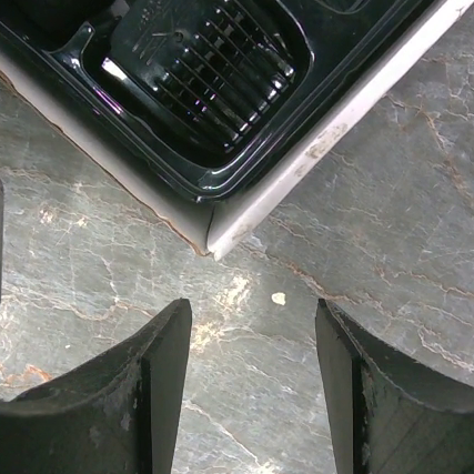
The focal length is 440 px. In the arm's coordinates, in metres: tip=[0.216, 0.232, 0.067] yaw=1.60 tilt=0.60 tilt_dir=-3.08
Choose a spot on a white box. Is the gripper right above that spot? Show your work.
White box: at (272, 188)
Spot straight below the gripper: (257, 262)
Gap right in the image: about 0.006 m
Gap up in the image: about 0.043 m
Image right, in the arm's axes = (cos(yaw), sin(yaw)) = (cos(1.60), sin(1.60)) = (-0.029, 1.000)
Image up, in the arm's axes = (-sin(yaw), cos(yaw)) = (-1.000, -0.029)
Move = gap right * image right + gap up * image up = 0.006 * (-0.029, 1.000) + 0.043 * (-1.000, -0.029) = (-0.043, 0.005) m
Target = tip + move = (0.216, 0.232) + (-0.043, 0.005) = (0.173, 0.237) m
Length of the move = sqrt((-0.043)^2 + 0.005^2) = 0.043 m
Lined up (within 0.02 m)? 0.043 >= 0.02, so no
